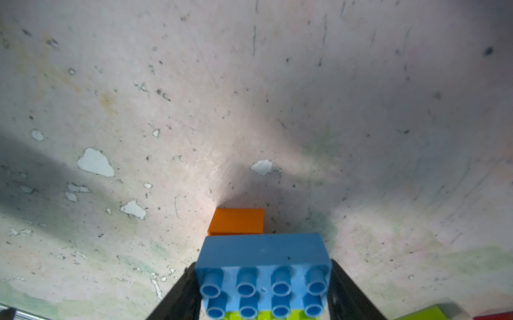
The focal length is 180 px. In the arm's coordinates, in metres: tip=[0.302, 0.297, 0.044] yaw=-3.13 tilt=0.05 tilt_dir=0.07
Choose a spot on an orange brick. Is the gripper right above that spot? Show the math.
Orange brick: pixel (232, 221)
Spot straight below the gripper: (260, 268)
Gap right in the picture ≈ -0.018 m
Gap up in the picture ≈ 0.010 m
Picture right, in the arm's axes = (cos(yaw), sin(yaw)) = (cos(-3.13), sin(-3.13)) = (-1.000, -0.012)
Picture up, in the arm's axes = (-sin(yaw), cos(yaw)) = (0.012, -1.000)
Move = gap right * picture right + gap up * picture up = -0.018 * (-1.000, -0.012) + 0.010 * (0.012, -1.000) = (0.018, -0.010) m
Goal = tip + move = (0.302, 0.297) + (0.018, -0.010) = (0.320, 0.287) m
Distance to move = sqrt(0.018^2 + (-0.010)^2) = 0.021 m
Lined up (within 0.02 m)? 0.021 >= 0.02, so no
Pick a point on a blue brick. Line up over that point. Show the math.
Blue brick: pixel (259, 272)
Spot straight below the gripper: (260, 268)
Gap right in the picture ≈ 0.000 m
Gap up in the picture ≈ 0.014 m (measured in the arm's xy plane; from this camera angle, the point appears below the landing spot)
Picture right, in the arm's axes = (cos(yaw), sin(yaw)) = (cos(-3.13), sin(-3.13)) = (-1.000, -0.012)
Picture up, in the arm's axes = (-sin(yaw), cos(yaw)) = (0.012, -1.000)
Move = gap right * picture right + gap up * picture up = 0.000 * (-1.000, -0.012) + 0.014 * (0.012, -1.000) = (0.000, -0.014) m
Goal = tip + move = (0.302, 0.297) + (0.000, -0.014) = (0.302, 0.283) m
Distance to move = sqrt(0.000^2 + (-0.014)^2) = 0.014 m
Lined up to begin with (within 0.02 m)? 0.014 < 0.02, so yes
